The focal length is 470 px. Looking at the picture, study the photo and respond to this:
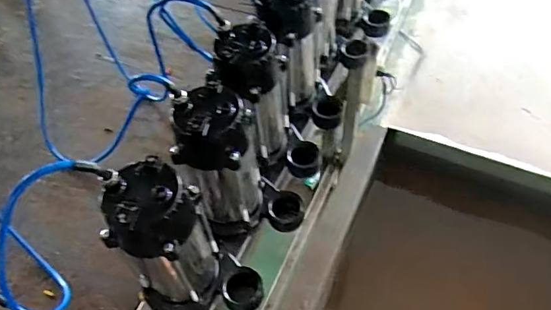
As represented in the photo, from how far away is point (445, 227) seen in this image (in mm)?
886

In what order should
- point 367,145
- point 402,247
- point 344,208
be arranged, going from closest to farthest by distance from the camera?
point 344,208 → point 367,145 → point 402,247

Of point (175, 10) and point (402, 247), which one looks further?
point (175, 10)

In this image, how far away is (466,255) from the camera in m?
0.882

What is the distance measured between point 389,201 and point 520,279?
0.886 ft

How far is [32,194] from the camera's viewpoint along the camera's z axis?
0.764 m

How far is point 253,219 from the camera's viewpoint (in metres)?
0.692

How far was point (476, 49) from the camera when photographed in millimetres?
2048

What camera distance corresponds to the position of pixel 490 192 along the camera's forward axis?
849 mm

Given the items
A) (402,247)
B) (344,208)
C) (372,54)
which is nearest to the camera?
(344,208)

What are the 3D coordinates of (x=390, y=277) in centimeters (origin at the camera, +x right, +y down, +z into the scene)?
(22.0, 23.3, 89.6)

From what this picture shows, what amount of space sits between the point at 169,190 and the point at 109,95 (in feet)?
1.664

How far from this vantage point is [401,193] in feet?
2.908

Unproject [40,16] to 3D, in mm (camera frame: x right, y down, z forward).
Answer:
(-522, -308, 1044)

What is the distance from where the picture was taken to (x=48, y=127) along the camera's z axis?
0.830 meters

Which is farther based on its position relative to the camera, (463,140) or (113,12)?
(463,140)

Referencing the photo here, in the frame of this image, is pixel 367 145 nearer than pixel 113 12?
Yes

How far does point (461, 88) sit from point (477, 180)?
127.0 centimetres

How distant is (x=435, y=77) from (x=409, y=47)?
0.672 ft

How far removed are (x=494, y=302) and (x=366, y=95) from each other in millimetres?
601

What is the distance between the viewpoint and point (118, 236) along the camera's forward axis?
503 millimetres

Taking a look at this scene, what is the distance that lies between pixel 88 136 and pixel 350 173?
47.8 centimetres

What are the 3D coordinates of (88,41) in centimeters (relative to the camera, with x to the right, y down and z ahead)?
(-41.0, -25.0, 103.1)
